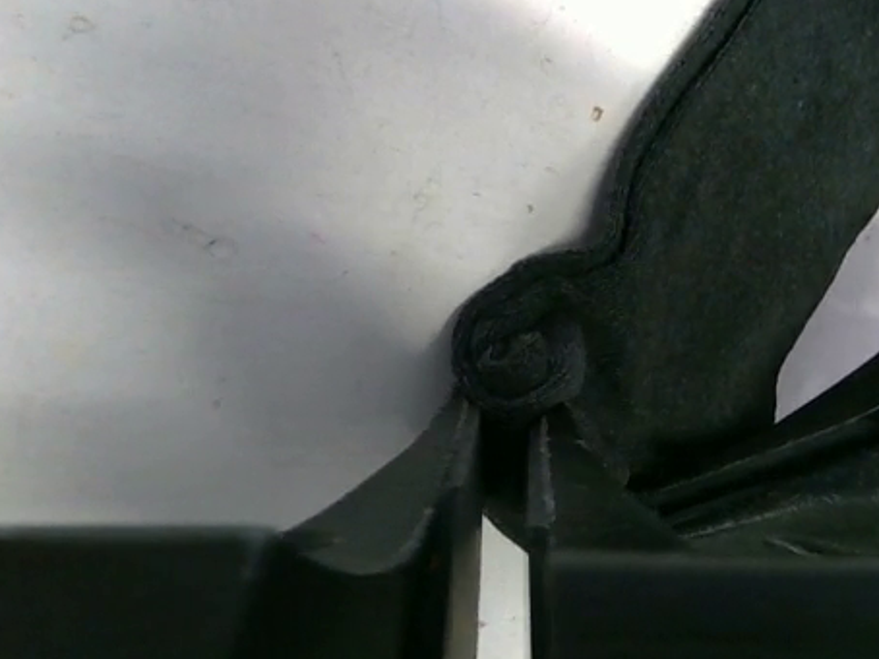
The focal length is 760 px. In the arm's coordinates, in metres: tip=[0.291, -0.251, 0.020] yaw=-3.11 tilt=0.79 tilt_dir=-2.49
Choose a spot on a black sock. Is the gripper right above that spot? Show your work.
Black sock: at (848, 35)
Spot straight below the gripper: (479, 377)
Offset right in the image ≈ 0.097 m
Offset up in the image ≈ 0.062 m
Image right, in the arm's axes = (cos(yaw), sin(yaw)) = (cos(-3.11), sin(-3.11)) = (-1.000, -0.032)
Image up, in the arm's axes = (-sin(yaw), cos(yaw)) = (0.032, -1.000)
Move = offset right × image right + offset up × image up = 0.097 × (-1.000, -0.032) + 0.062 × (0.032, -1.000) = (-0.095, -0.065) m
Target = tip + move = (0.291, -0.251) + (-0.095, -0.065) = (0.196, -0.316) m
Distance to move = √((-0.095)² + (-0.065)²) = 0.115 m
Lined up (within 0.02 m)? 0.115 ≥ 0.02, so no
